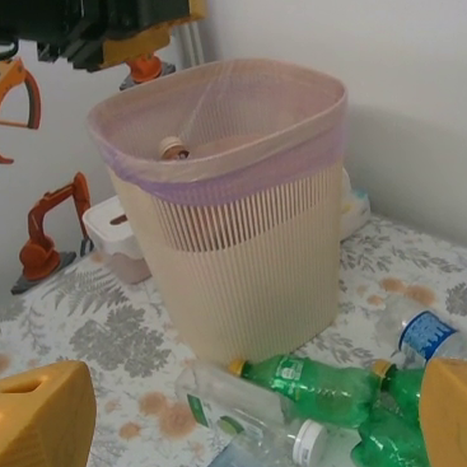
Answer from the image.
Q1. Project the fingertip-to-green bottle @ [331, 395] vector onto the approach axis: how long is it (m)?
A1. Along the gripper's pointing direction, the green bottle @ [331, 395] lies ahead of the fingertips by 0.297 metres.

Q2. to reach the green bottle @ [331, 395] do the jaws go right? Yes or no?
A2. Yes.

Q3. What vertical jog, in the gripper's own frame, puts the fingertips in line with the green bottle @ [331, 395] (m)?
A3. To line the gripper up with the green bottle @ [331, 395] in its own frame, it must move 0.324 metres down.

